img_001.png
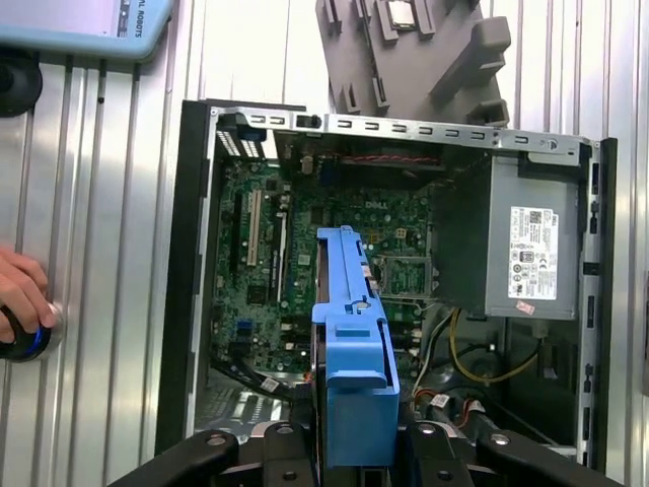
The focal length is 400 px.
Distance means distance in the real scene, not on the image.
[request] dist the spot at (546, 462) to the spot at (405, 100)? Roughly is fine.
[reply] 0.46 m
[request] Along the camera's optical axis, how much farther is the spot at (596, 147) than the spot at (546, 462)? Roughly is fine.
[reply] 0.24 m
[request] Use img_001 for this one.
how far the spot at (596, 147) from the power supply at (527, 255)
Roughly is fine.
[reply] 0.11 m
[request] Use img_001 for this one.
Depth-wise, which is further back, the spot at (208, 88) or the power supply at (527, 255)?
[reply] the spot at (208, 88)
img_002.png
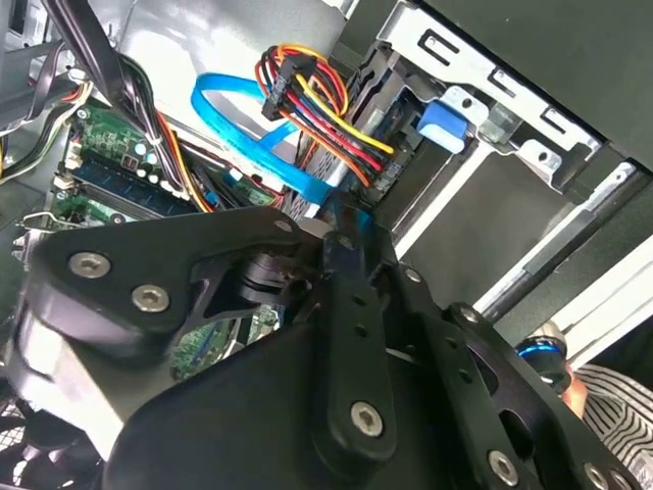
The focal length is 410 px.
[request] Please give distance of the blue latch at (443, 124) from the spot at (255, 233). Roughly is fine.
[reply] 0.08 m
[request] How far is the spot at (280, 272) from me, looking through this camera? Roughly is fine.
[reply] 0.11 m
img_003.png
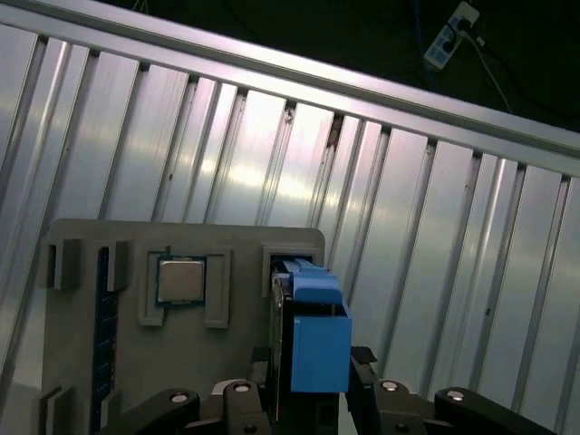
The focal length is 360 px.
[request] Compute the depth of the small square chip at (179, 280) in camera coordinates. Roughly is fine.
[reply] 0.26 m
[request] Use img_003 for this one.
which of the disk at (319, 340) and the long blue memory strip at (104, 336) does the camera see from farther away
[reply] the long blue memory strip
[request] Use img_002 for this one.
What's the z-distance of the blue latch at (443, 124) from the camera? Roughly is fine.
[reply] 0.14 m
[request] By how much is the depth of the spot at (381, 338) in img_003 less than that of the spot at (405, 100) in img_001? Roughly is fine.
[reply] 0.21 m
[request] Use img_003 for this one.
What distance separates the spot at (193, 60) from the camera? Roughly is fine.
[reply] 0.29 m
